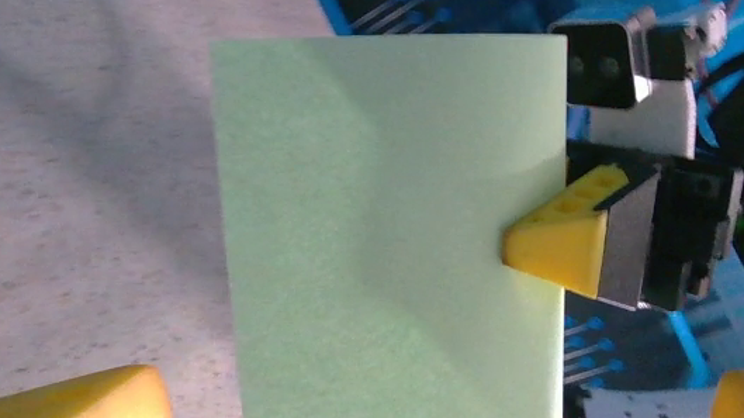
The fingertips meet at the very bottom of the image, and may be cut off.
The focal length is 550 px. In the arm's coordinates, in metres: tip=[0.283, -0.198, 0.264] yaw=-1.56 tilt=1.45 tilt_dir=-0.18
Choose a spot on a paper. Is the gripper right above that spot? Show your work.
Paper: at (383, 156)
Spot straight below the gripper: below the picture
Gap right in the picture ~ 0.014 m
Gap up in the picture ~ 0.113 m
Picture right, in the arm's axes = (cos(yaw), sin(yaw)) = (cos(-1.56), sin(-1.56)) = (0.011, -1.000)
Picture up, in the arm's axes = (-sin(yaw), cos(yaw)) = (1.000, 0.011)
Move = gap right * picture right + gap up * picture up = 0.014 * (0.011, -1.000) + 0.113 * (1.000, 0.011) = (0.113, -0.013) m
Target = tip + move = (0.283, -0.198) + (0.113, -0.013) = (0.396, -0.211) m
Length of the move = sqrt(0.113**2 + (-0.013)**2) = 0.114 m
Lined up (within 0.02 m)? 0.114 >= 0.02, so no
